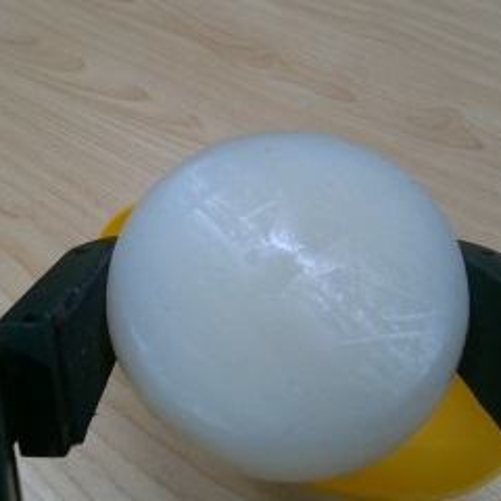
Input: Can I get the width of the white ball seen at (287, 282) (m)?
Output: 0.059 meters
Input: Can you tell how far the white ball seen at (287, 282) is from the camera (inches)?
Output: 2.8 inches
